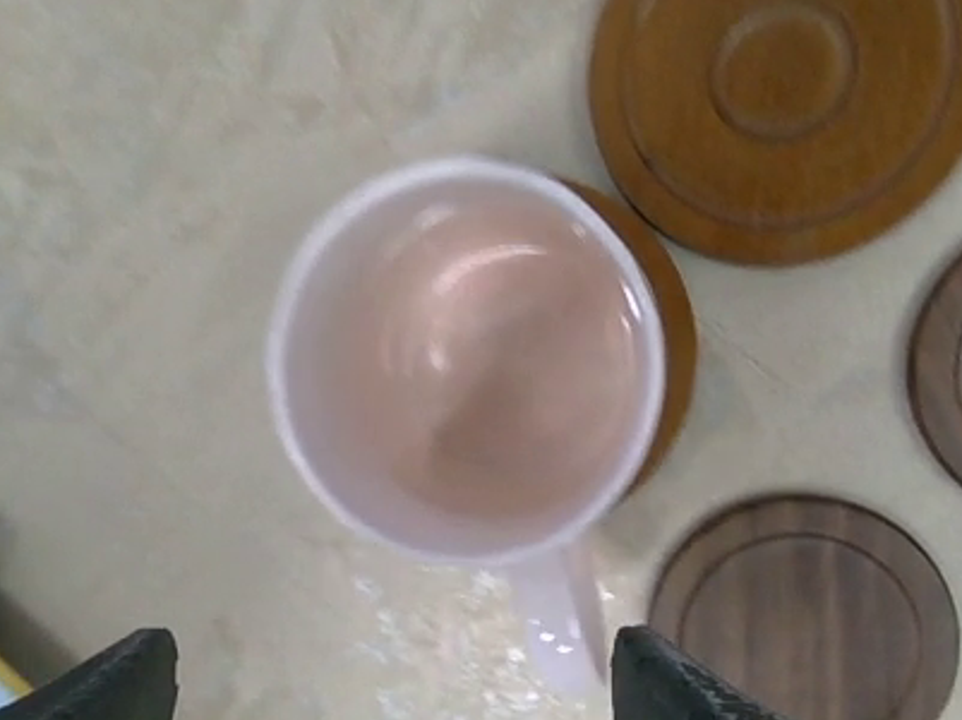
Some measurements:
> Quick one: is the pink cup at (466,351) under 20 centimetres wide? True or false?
true
